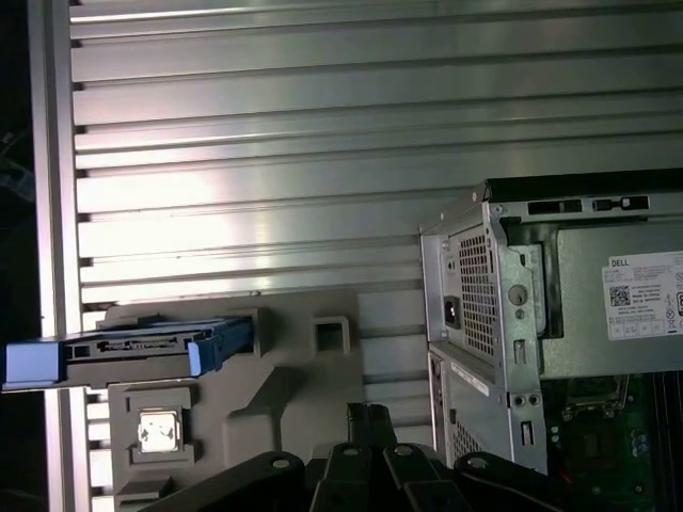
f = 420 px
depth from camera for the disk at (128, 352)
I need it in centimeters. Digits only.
21.3
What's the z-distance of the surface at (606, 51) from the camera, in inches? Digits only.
15.1
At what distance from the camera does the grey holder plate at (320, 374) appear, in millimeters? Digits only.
362
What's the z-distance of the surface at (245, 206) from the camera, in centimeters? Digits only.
37.4
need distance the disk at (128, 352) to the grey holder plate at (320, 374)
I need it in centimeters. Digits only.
18.1
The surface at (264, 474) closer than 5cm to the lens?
no
